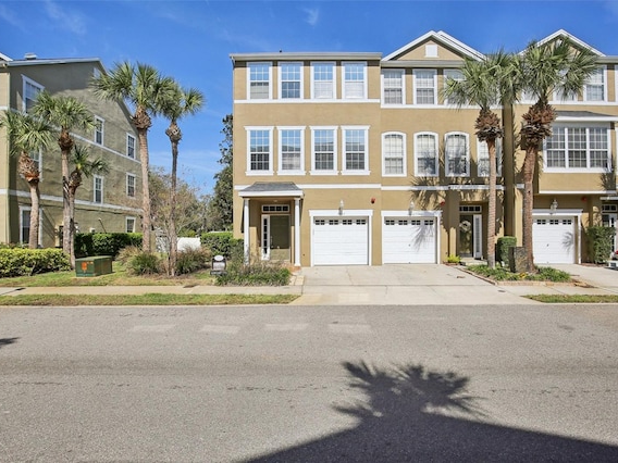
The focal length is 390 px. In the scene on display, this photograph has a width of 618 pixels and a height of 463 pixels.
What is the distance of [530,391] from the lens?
4.49 meters

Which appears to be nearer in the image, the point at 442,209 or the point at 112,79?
the point at 112,79

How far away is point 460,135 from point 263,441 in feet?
60.6

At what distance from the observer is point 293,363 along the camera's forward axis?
18.2 ft

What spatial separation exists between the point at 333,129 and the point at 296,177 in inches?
112

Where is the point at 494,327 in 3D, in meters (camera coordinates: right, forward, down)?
(3.63, 7.50, 1.88)

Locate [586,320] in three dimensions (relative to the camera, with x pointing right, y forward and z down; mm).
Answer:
(5871, 8064, 1871)

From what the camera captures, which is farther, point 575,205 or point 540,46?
point 575,205

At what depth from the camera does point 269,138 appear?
1831 centimetres

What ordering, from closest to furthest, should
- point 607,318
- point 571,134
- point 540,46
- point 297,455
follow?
point 297,455
point 607,318
point 540,46
point 571,134

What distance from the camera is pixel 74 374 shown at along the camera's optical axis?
5.15m

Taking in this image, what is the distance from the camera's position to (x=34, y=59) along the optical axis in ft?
75.3

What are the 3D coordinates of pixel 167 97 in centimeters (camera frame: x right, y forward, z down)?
(-555, 1519, -526)

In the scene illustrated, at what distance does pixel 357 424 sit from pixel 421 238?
52.8 feet

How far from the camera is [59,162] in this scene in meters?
22.9

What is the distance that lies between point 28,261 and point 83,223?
10598 millimetres

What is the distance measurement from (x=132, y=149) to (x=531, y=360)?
1248 inches

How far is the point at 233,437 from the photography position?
3.53m

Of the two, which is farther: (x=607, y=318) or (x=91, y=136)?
(x=91, y=136)

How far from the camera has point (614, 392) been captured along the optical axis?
444cm

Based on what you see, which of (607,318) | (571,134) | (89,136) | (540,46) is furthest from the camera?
(89,136)

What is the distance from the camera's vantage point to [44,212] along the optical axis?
21417 mm

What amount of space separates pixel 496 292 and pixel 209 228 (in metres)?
37.3
